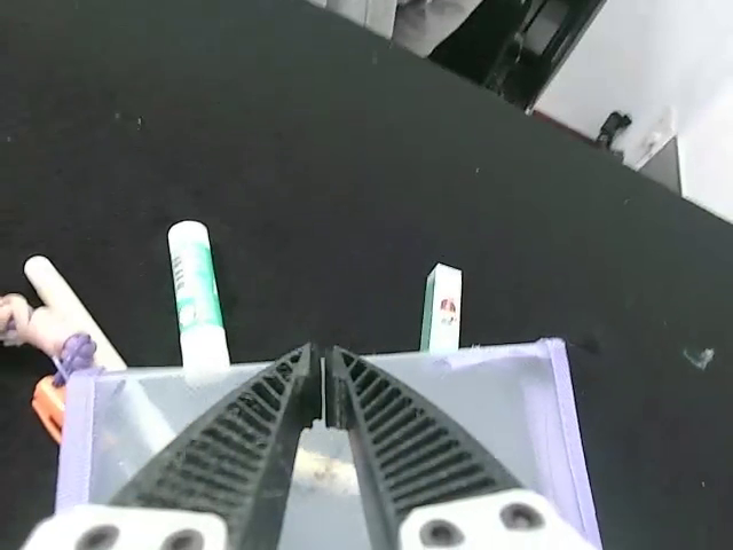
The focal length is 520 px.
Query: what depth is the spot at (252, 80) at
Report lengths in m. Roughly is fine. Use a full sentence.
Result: The z-distance from the camera to the spot at (252, 80) is 0.34m.
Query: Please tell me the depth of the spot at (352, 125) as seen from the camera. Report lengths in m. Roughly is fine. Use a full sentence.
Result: The camera is separated from the spot at (352, 125) by 0.34m.
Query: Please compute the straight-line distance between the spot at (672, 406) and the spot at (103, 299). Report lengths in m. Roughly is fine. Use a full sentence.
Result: A straight line from the spot at (672, 406) to the spot at (103, 299) would be 0.31m long.
